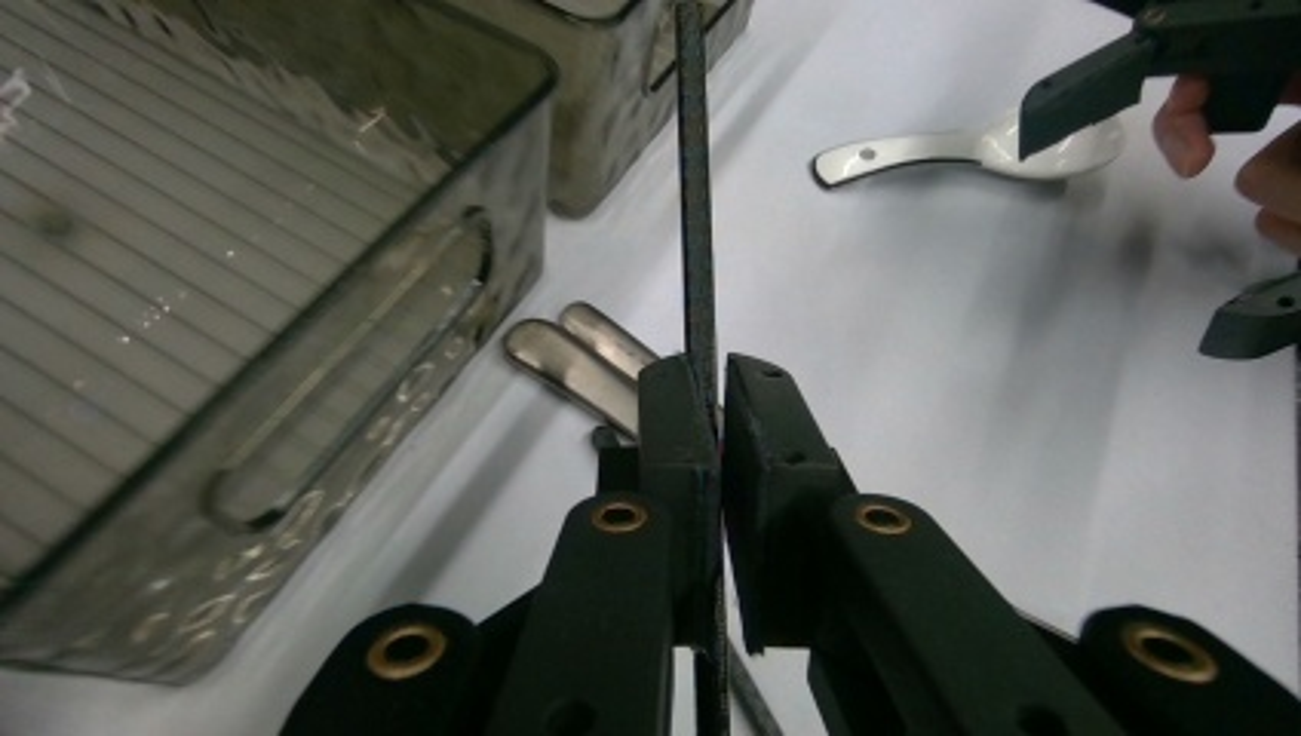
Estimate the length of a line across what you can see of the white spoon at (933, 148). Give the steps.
True size: about 12.0 cm
Endpoints: (826, 151), (1120, 143)
Size in pixels = sqrt((1120 - 826)^2 + (151 - 143)^2) = 294 px
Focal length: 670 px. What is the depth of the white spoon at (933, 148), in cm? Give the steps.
Depth = focal length * true size / size in pixels = 670 * 12.0 / 294 = 27.3 cm
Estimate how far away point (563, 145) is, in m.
0.204
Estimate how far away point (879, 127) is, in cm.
28.0
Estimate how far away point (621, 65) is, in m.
0.187
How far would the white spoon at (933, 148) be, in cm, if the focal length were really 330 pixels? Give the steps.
Depth = focal length * true size / size in pixels = 330 * 12.0 / 294 = 13.5 cm
